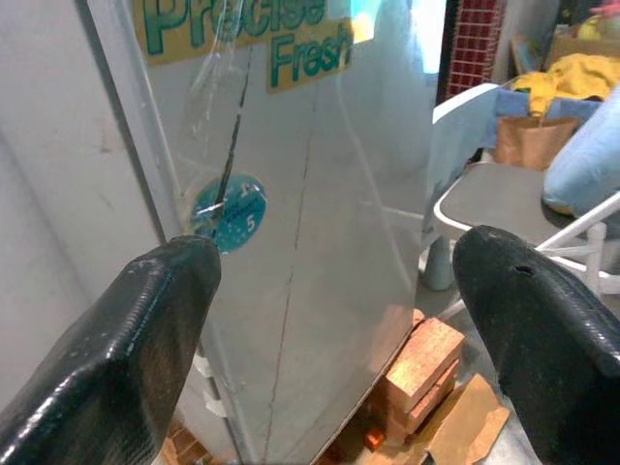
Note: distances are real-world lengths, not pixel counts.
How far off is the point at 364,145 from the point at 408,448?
681mm

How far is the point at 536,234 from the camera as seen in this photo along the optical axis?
786mm

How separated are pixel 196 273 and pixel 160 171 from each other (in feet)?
0.656

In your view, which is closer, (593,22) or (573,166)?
(573,166)

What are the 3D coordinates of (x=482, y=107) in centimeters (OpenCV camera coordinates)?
(39.1, -28.6, 90.3)

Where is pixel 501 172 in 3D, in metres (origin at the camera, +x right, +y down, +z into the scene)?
(0.475, -0.148, 0.992)

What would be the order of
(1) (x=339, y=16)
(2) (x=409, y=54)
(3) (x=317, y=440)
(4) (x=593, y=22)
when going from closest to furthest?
1. (1) (x=339, y=16)
2. (2) (x=409, y=54)
3. (3) (x=317, y=440)
4. (4) (x=593, y=22)

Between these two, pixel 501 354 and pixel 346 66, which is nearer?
pixel 501 354

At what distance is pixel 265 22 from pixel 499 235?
0.252 m

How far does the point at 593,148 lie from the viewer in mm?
747

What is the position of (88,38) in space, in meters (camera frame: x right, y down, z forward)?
(-0.133, -0.115, 0.233)

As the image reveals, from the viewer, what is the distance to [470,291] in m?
0.095

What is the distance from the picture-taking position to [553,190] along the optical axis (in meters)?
0.822

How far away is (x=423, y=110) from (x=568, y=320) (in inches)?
20.89

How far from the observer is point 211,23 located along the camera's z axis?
0.816 ft

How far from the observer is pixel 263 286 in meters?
0.375

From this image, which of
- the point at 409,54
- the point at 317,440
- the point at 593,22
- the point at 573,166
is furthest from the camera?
the point at 593,22

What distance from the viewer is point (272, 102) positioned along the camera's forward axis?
30.7 cm

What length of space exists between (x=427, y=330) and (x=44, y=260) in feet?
2.471

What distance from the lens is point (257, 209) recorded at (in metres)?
0.333

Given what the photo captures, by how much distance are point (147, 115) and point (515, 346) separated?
0.779 ft

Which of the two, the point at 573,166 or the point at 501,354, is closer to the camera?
the point at 501,354

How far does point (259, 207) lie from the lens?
0.334 m
